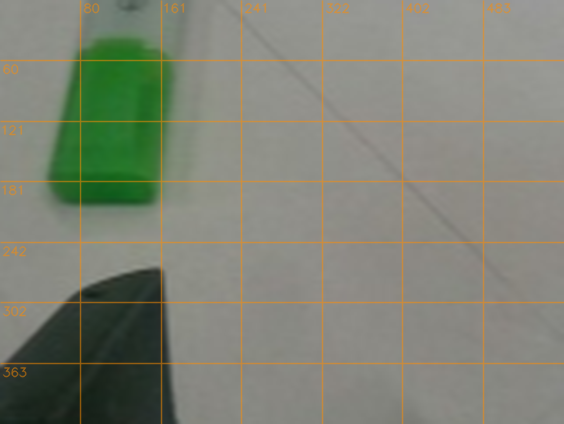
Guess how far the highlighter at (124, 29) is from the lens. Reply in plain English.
That's 201 millimetres.

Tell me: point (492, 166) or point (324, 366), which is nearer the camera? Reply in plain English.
Point (324, 366) is the nearer one.

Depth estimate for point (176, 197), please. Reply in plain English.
Maybe 185 millimetres.

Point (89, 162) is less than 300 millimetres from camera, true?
Yep

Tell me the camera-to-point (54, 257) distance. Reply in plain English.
Estimated at 176 millimetres.

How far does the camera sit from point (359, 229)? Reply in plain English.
Roughly 178 millimetres from the viewpoint.

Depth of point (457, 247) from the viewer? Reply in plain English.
Estimated at 174 millimetres.

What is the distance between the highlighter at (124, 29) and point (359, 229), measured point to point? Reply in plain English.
I'd say 79 millimetres.

